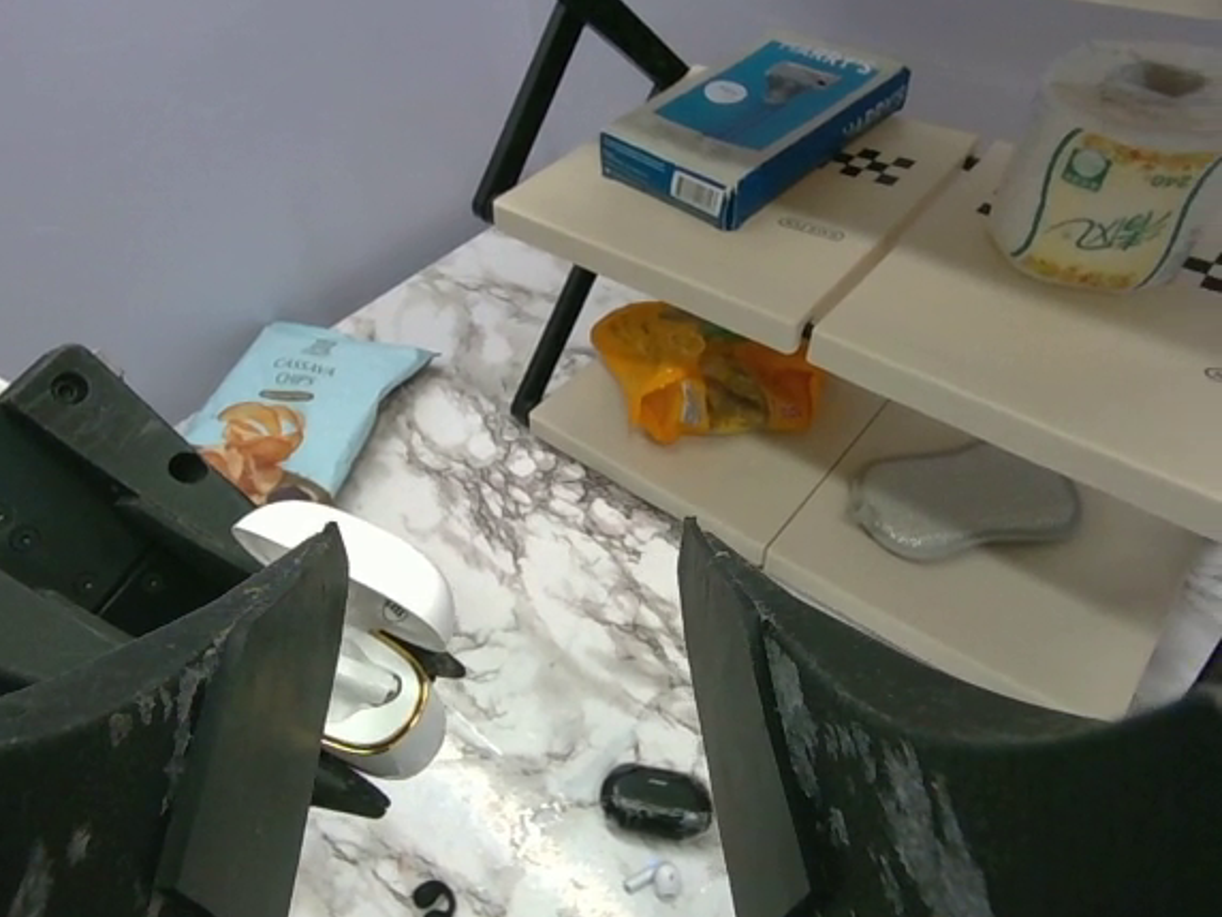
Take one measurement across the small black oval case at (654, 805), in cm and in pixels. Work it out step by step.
Physical size ~ 3.7 cm
Edges: (649, 834), (662, 769)
Size in the image = sqrt((662 - 649)**2 + (834 - 769)**2) = 66 px
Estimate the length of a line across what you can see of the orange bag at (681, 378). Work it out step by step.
Physical size ~ 18.1 cm
Edges: (599, 352), (810, 420)
Size in the image = sqrt((810 - 599)**2 + (420 - 352)**2) = 222 px
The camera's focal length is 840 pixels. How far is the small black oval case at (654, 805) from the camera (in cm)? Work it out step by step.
Distance = focal length * physical size / size in the image = 840 * 3.7 / 66 = 47.1 cm
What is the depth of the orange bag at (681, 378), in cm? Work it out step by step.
Distance = focal length * physical size / size in the image = 840 * 18.1 / 222 = 68.5 cm
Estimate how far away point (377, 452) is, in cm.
74.3
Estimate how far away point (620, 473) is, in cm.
67.1
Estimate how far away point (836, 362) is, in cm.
44.7
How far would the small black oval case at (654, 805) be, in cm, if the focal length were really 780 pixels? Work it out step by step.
Distance = focal length * physical size / size in the image = 780 * 3.7 / 66 = 43.7 cm
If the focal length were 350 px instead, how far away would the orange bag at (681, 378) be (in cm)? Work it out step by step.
Distance = focal length * physical size / size in the image = 350 * 18.1 / 222 = 28.5 cm
